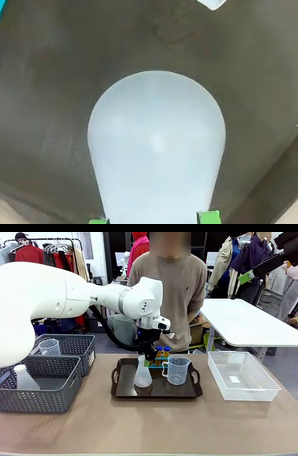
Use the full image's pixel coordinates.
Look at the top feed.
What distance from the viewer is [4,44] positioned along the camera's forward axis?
0.237 meters

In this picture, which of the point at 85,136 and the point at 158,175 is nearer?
the point at 158,175

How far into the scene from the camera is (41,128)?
10.36 inches

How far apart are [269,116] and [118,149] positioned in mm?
122

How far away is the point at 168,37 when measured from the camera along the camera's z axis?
0.767 ft

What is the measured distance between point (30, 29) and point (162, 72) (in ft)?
0.288

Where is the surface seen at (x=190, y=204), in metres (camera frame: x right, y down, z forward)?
(0.017, 0.037, 0.154)

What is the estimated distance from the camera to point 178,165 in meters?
0.169

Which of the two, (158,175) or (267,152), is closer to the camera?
(158,175)

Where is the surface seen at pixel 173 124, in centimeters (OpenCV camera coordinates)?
(1.2, 0.6, 18.4)

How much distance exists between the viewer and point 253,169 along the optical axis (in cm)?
27.3

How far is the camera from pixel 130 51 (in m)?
0.238

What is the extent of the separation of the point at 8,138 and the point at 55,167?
4.0 cm

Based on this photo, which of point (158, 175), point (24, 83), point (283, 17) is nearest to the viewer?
point (158, 175)

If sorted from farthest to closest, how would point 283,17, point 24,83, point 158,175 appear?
point 24,83, point 283,17, point 158,175

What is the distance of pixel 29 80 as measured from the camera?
24.8 cm

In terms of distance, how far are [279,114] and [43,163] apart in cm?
16.9

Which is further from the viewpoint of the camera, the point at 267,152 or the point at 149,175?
the point at 267,152

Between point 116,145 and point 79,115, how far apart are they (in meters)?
0.083

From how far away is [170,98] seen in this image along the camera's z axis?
0.196 m

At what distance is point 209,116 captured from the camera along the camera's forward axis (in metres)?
0.202

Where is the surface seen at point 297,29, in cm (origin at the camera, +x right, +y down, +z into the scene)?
(9.3, -5.2, 22.9)
